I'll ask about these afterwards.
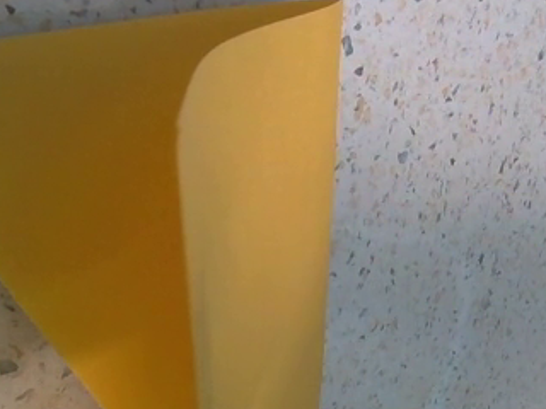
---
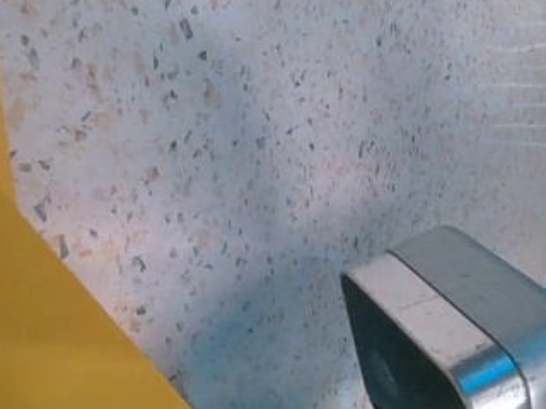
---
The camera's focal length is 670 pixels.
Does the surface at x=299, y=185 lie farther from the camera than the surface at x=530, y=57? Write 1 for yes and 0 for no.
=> 0
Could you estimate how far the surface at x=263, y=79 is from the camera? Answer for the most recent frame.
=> Maybe 176 mm.
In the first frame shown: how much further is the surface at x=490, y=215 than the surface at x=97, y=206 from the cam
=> My estimate is 129 mm.
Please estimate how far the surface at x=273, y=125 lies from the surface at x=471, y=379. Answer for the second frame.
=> Roughly 102 mm.
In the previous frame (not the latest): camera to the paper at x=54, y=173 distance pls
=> Roughly 96 mm.
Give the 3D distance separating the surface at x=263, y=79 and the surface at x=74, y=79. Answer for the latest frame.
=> My estimate is 65 mm.
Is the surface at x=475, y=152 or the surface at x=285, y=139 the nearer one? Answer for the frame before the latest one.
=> Pretty sure it's the surface at x=285, y=139.
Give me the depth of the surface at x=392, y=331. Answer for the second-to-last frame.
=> About 201 mm.
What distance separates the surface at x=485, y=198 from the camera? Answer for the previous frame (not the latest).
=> Depth: 225 mm.
